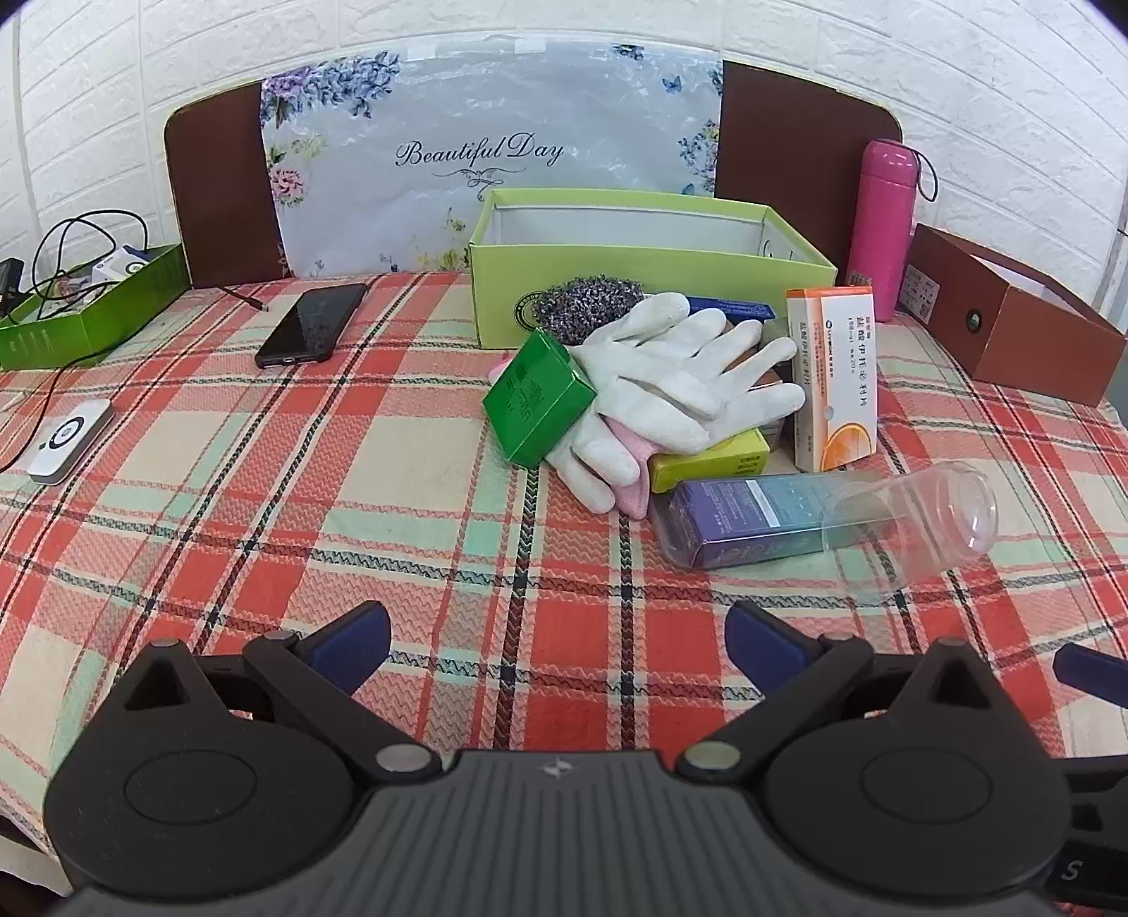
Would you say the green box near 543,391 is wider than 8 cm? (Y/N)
N

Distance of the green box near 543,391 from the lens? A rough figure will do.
29 cm

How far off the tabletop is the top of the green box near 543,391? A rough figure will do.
5 cm

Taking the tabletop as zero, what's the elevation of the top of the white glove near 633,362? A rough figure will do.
8 cm

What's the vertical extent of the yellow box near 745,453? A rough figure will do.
4 cm

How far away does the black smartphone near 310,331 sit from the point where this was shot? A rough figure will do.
41 cm

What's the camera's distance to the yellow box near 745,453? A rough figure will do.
26 cm

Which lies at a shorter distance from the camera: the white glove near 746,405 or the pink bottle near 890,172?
the white glove

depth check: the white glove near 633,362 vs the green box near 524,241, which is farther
the green box

